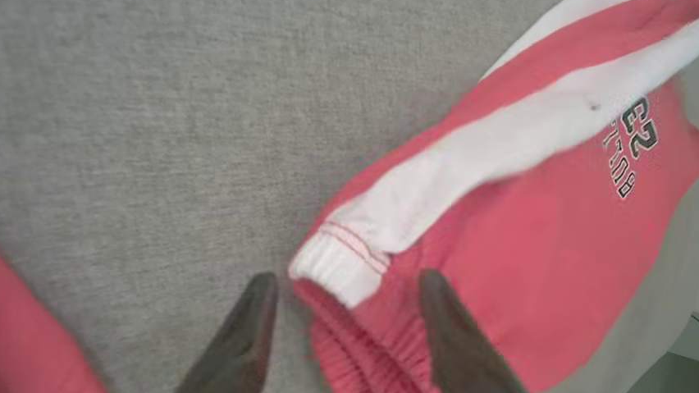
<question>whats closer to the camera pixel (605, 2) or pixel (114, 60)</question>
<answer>pixel (114, 60)</answer>
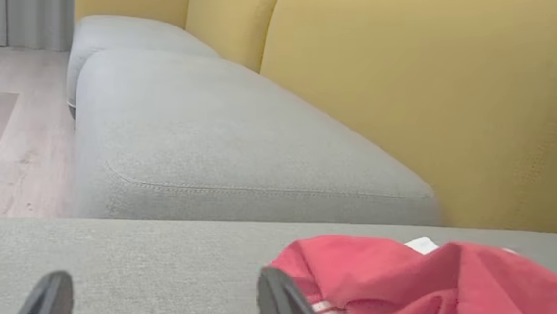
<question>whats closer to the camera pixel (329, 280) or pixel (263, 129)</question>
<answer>pixel (329, 280)</answer>
